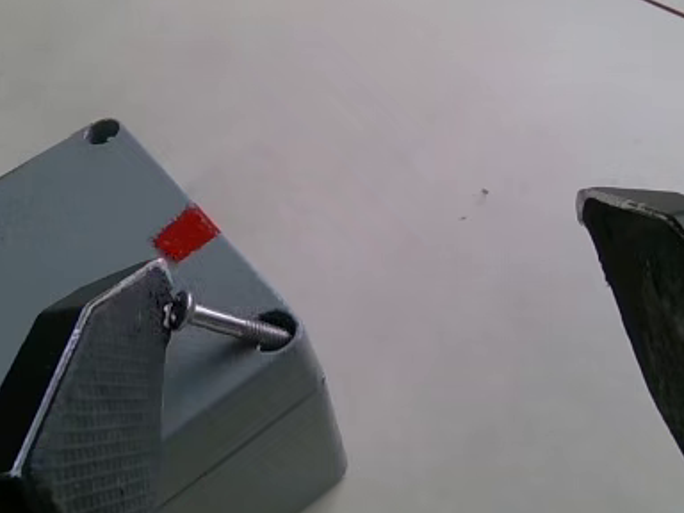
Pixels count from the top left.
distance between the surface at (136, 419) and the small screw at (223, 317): 0.028 metres.
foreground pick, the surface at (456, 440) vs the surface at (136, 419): The surface at (136, 419).
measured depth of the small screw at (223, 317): 0.110 metres.
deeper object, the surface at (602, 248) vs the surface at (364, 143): The surface at (364, 143).
